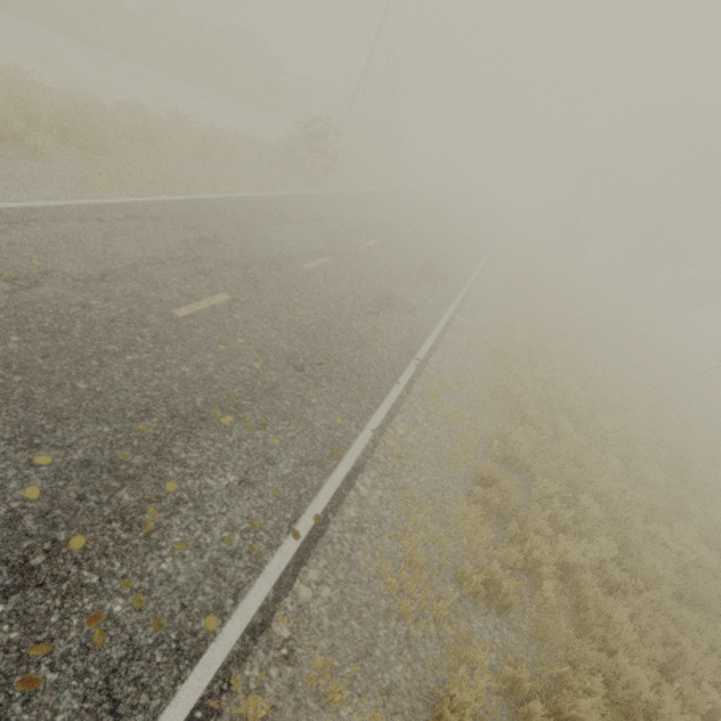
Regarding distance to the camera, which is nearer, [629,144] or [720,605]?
[720,605]

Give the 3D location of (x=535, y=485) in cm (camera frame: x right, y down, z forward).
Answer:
(347, 248, 985)

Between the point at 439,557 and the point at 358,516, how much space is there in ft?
4.22

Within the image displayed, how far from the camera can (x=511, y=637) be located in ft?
20.8

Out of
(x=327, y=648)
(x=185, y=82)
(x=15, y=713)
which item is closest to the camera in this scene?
(x=15, y=713)

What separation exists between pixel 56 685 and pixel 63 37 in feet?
95.0

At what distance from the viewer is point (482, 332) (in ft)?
54.3

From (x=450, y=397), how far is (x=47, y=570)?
845 cm

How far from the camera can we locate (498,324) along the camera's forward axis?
59.0ft

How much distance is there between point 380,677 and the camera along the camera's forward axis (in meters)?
5.10

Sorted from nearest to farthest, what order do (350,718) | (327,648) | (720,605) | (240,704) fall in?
(240,704), (350,718), (327,648), (720,605)

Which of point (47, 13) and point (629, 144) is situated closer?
point (47, 13)

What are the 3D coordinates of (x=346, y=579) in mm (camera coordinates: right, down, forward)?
(-145, 2580, 5925)

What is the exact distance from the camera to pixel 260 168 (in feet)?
67.6

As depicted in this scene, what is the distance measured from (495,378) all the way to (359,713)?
33.0 feet

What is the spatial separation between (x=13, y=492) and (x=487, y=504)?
6511mm

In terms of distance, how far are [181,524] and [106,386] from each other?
2.13 meters

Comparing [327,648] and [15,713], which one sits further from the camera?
[327,648]

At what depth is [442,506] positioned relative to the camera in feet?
26.0

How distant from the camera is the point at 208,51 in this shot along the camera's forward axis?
1362 inches

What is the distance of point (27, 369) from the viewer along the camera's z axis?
6021mm
